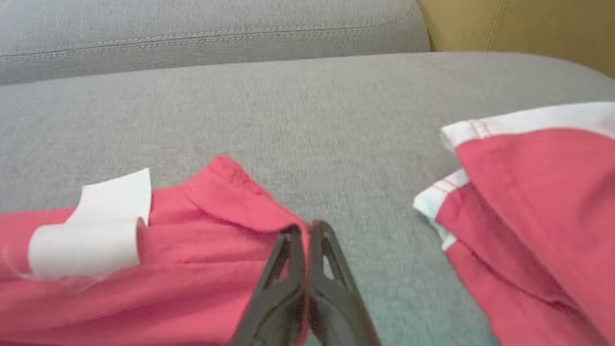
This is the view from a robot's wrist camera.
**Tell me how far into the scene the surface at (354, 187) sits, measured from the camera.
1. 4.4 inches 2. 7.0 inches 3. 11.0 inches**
2

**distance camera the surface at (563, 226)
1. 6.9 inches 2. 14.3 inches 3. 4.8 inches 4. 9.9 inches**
3

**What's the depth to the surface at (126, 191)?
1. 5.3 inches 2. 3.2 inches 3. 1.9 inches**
1

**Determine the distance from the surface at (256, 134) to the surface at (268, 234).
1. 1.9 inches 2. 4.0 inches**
2

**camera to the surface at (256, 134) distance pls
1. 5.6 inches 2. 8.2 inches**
2

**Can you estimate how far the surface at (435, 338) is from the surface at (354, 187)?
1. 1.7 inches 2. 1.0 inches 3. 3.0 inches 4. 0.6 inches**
3

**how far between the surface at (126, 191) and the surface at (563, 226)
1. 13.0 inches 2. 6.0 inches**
2

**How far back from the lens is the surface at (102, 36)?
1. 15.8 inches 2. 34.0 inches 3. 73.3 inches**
1

